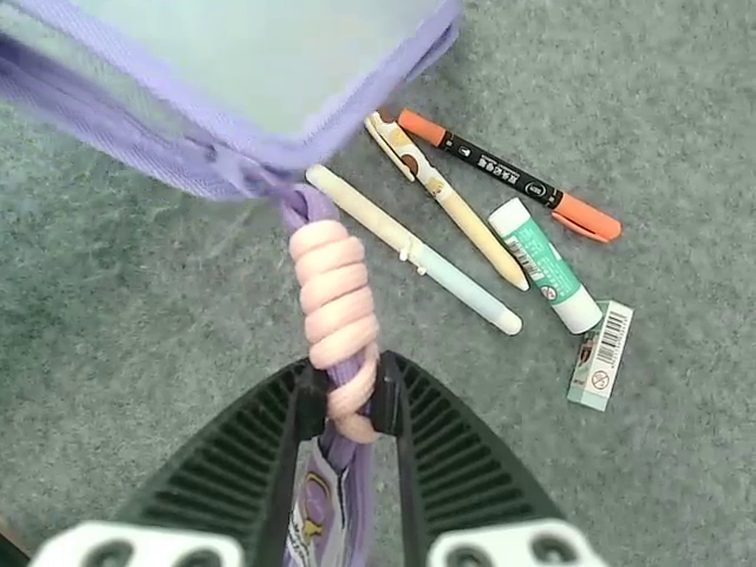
(1) If I tell someone standing where the camera is to look left of the beige pen @ column 449, row 201 to find the small eraser @ column 601, row 356, is that correct advice?
A) yes B) no
Solution: B
(2) If the frame were rotated by two half-turns, where would the cream-and-mint pen @ column 408, row 248 sit relative to the green glue stick @ column 543, row 266, left or right?
A) right B) left
Solution: B
(3) Dragging a cursor across the photo from the right edge to the left edge, which would it pass first, the small eraser @ column 601, row 356 or the cream-and-mint pen @ column 408, row 248?
A) the small eraser B) the cream-and-mint pen
Solution: A
